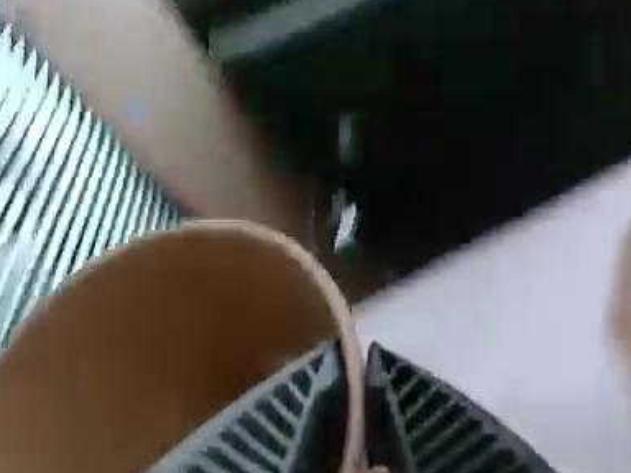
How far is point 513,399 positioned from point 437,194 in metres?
0.396

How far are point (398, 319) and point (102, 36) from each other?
829mm

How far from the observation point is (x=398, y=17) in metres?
0.666

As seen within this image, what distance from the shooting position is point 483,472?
0.097 meters

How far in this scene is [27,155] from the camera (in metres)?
1.081

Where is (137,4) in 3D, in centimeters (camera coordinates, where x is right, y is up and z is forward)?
(-29.3, 38.5, 126.0)

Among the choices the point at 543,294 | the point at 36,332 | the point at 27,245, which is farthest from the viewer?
the point at 27,245

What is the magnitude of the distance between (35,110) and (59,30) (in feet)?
0.414

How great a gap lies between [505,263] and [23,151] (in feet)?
2.552

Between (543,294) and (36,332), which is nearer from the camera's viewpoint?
(36,332)

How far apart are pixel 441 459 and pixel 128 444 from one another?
0.107m

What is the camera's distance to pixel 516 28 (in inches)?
27.22

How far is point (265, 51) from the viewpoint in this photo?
2.259ft

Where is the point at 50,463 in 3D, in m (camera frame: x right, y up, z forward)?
(-0.059, -0.051, 0.175)

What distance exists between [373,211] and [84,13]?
0.620 meters

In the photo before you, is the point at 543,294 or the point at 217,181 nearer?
the point at 543,294

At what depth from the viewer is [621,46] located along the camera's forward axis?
2.402ft

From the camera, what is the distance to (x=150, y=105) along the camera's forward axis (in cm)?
123.3

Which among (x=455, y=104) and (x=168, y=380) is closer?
(x=168, y=380)

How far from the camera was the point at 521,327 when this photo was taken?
497 mm

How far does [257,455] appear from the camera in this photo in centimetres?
10.2

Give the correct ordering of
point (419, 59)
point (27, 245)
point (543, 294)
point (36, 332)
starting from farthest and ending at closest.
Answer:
point (27, 245)
point (419, 59)
point (543, 294)
point (36, 332)

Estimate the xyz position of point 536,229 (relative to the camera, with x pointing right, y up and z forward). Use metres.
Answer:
(0.167, 0.005, 0.547)
